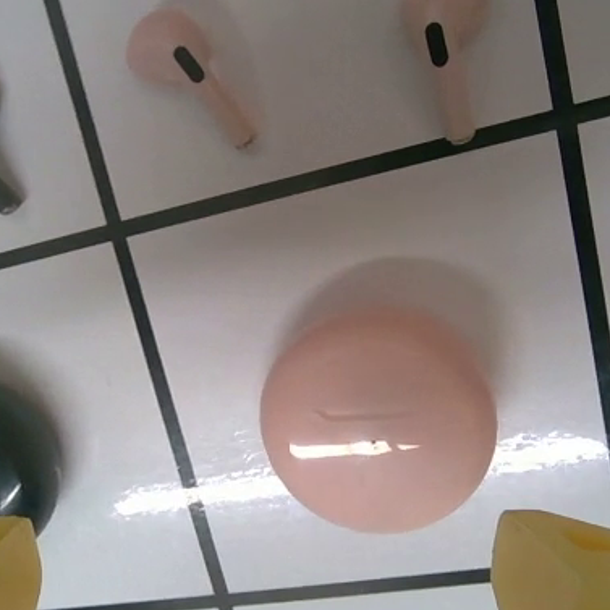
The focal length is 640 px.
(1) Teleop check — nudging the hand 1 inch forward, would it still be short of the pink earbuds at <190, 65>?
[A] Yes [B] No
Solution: [A] Yes
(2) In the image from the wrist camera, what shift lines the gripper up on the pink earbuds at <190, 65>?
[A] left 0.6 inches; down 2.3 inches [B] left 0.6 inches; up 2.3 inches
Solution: [B] left 0.6 inches; up 2.3 inches
